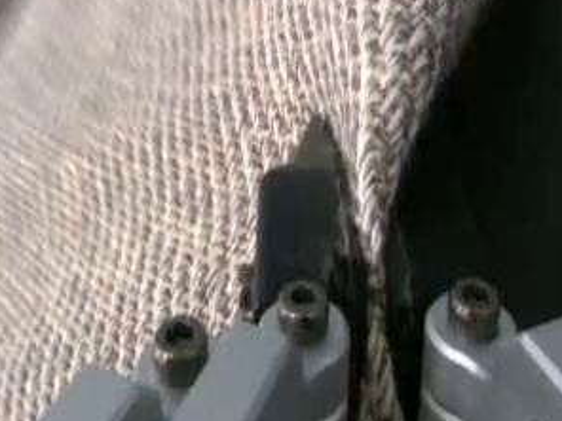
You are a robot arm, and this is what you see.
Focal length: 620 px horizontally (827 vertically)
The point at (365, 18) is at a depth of 14 cm.
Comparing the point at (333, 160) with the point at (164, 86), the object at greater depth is the point at (164, 86).
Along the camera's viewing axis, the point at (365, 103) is 13 cm out.
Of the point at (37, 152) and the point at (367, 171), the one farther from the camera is the point at (37, 152).
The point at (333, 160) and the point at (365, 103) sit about 1 cm from each other.
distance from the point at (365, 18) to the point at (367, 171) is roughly 3 cm
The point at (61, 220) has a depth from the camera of 19 cm.
